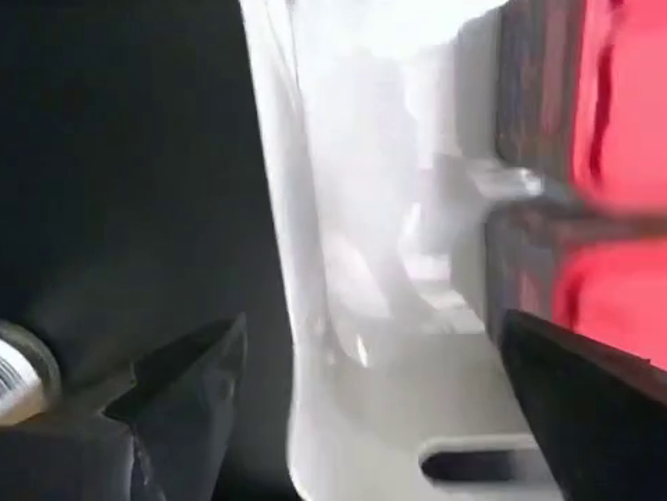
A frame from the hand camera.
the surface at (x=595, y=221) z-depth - 0.126 metres
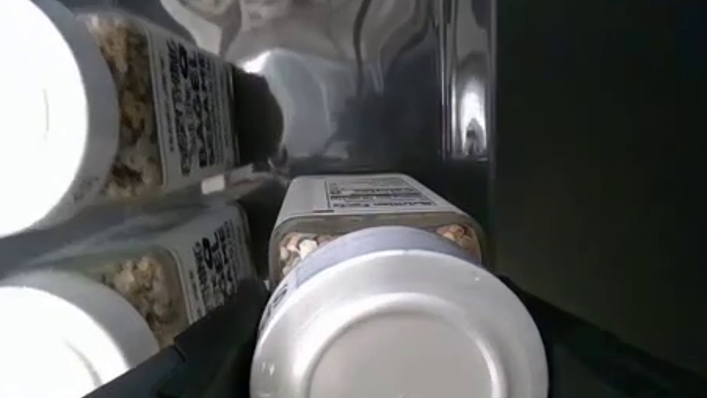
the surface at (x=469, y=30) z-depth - 0.192 metres
